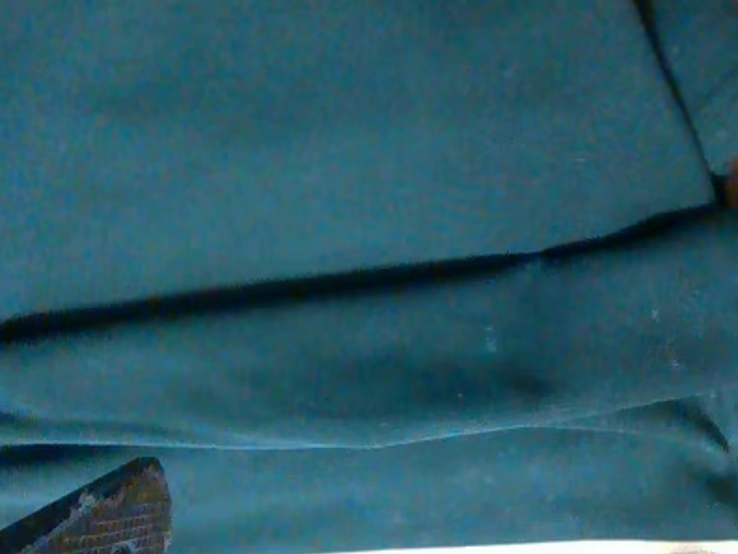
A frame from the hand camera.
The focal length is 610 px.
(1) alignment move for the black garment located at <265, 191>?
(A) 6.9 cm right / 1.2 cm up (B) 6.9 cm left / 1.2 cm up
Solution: (B) 6.9 cm left / 1.2 cm up
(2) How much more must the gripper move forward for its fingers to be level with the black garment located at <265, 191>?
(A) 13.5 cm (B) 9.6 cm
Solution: (A) 13.5 cm
